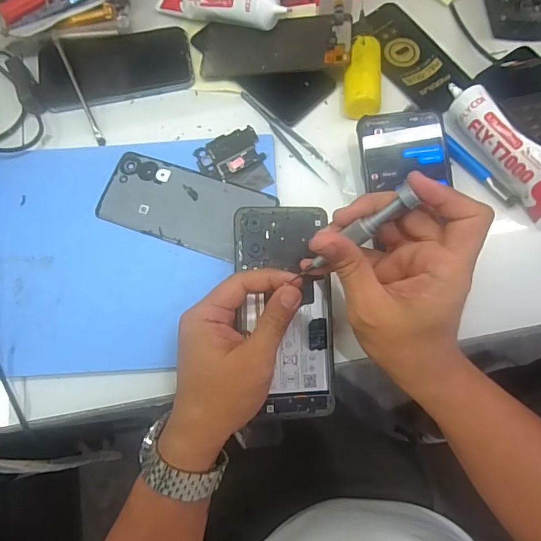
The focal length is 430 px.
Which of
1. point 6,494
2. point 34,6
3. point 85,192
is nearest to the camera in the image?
point 85,192

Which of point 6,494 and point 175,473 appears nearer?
point 175,473

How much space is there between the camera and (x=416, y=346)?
0.894ft

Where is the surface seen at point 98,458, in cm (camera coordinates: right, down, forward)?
(-19.1, 20.8, 47.6)

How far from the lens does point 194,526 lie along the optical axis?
12.77 inches

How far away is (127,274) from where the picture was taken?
1.259 ft

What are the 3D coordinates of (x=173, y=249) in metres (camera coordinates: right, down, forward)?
(-0.089, -0.019, 0.389)

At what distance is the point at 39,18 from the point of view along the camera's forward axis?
44.8 centimetres

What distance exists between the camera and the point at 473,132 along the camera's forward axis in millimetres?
398

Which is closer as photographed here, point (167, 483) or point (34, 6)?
point (167, 483)

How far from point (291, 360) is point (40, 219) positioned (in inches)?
10.61

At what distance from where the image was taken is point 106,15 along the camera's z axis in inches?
17.44

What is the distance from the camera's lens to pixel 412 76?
0.447 metres

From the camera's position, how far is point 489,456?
0.299 meters

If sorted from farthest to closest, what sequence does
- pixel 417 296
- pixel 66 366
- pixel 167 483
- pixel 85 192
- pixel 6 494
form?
pixel 6 494 → pixel 85 192 → pixel 66 366 → pixel 167 483 → pixel 417 296

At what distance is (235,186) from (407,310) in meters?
0.211

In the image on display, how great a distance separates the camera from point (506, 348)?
1.091 meters

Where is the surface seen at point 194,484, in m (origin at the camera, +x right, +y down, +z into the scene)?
(-0.054, 0.151, 0.302)

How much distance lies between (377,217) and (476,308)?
0.632 feet

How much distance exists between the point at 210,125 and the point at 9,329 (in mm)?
269

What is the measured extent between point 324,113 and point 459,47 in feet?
0.543

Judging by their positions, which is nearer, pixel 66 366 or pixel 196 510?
pixel 196 510

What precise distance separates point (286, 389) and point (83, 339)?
0.182 metres
